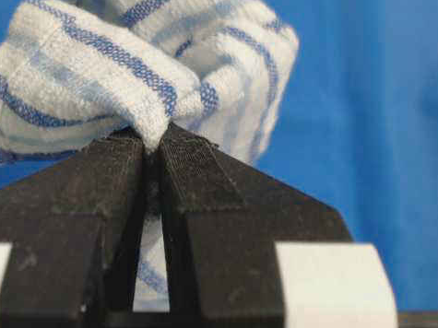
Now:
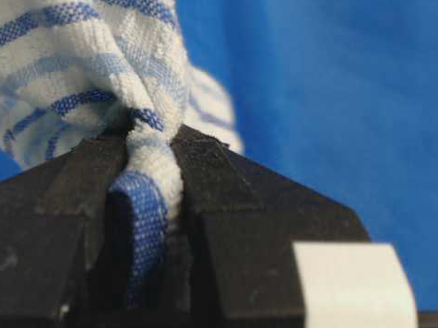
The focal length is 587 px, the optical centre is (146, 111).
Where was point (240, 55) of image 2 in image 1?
[367, 178]
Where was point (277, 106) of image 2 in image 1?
[399, 224]
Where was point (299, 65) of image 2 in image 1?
[418, 191]
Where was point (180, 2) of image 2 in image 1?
[316, 130]
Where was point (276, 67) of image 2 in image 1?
[398, 191]
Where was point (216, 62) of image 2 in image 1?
[346, 182]
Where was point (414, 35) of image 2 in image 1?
out of view
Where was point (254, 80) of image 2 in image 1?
[379, 200]
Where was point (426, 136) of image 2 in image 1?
out of view
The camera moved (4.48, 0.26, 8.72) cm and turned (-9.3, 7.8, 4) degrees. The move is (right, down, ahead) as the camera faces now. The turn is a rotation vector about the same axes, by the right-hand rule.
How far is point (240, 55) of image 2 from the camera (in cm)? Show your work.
Match in image 1: (367, 178)
Lens distortion: small
With the camera's turn undone = (367, 178) rotated by (9.3, -7.8, -4) degrees = (280, 69)
Parallax in x = 280 - 240 = 40 px
Pixels from centre = 280 - 146 = 134 px
Depth = (focal length * move right - pixels from centre * move ahead) / parallax = (587 * 4.48 - 134 * 8.72) / 40 = (2629.76 - 1168.48) / 40 = 1461.28 / 40 = 36.5 cm
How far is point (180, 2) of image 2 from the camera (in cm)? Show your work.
Match in image 1: (316, 130)
Lens distortion: small
With the camera's turn undone = (316, 130) rotated by (9.3, -7.8, -4) degrees = (231, 26)
Parallax in x = 231 - 180 = 51 px
Pixels from centre = 231 - 146 = 85 px
Depth = (focal length * move right - pixels from centre * move ahead) / parallax = (587 * 4.48 - 85 * 8.72) / 51 = (2629.76 - 741.2) / 51 = 1888.56 / 51 = 37.0 cm
